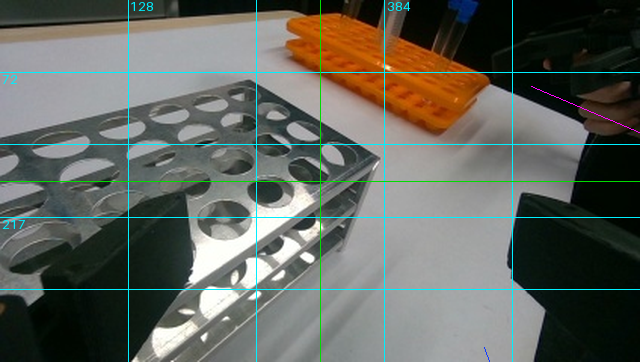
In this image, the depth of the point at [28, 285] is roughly 86 mm.
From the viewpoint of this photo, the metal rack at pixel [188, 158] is 137 mm away.
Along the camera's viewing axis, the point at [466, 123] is 405 mm out.
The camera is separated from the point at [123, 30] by 451 mm.
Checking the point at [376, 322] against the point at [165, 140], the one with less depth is the point at [165, 140].
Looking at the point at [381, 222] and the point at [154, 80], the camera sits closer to the point at [381, 222].
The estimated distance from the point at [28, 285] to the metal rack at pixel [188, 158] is 67 mm.
